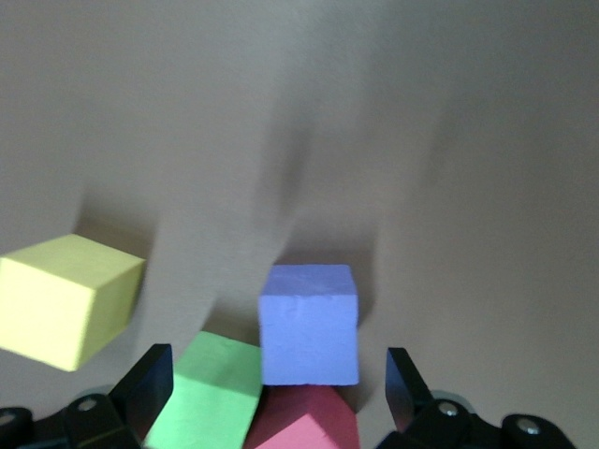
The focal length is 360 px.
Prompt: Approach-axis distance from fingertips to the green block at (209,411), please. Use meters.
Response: Something like 0.060m.

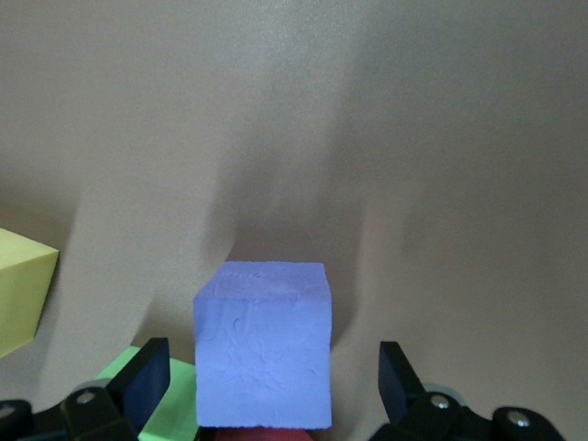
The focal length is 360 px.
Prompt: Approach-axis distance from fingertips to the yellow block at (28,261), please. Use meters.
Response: Something like 0.024m.

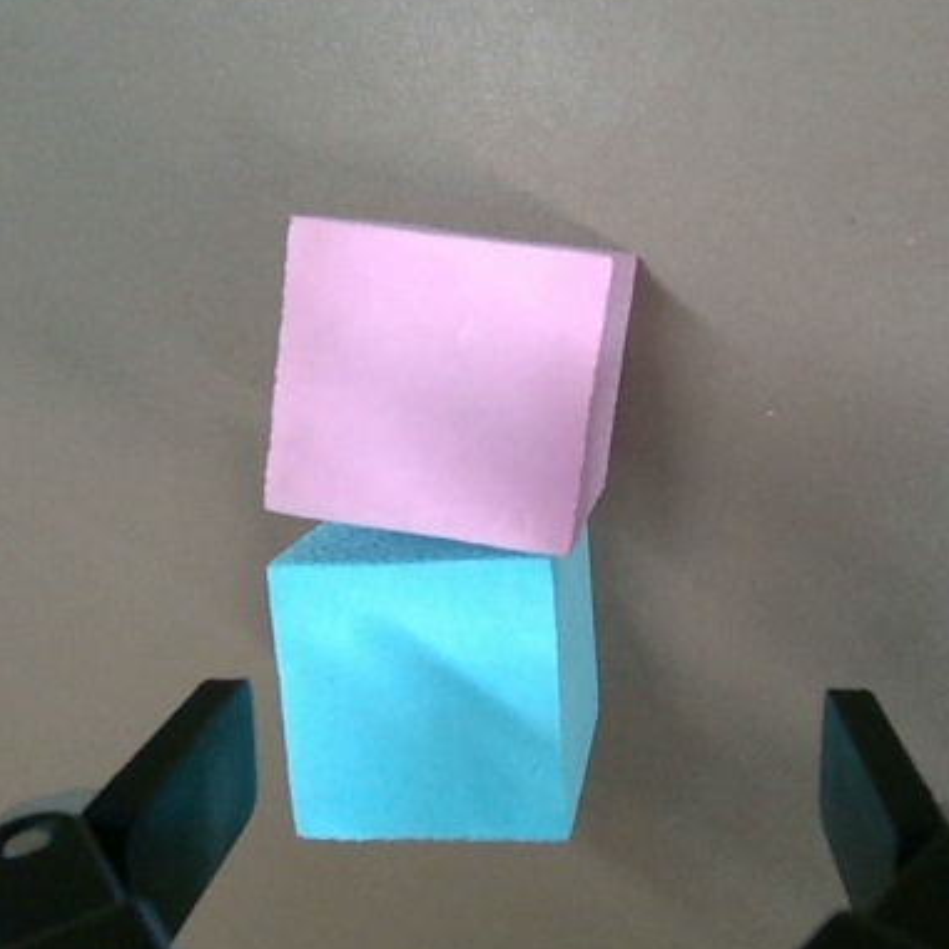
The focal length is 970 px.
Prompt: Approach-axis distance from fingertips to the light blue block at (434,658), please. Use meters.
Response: Something like 0.031m.

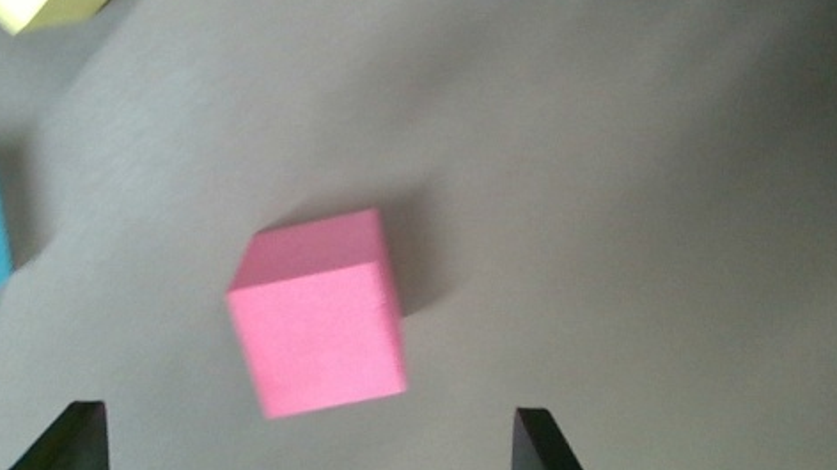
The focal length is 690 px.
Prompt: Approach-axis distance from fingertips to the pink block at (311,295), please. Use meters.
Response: Something like 0.105m.

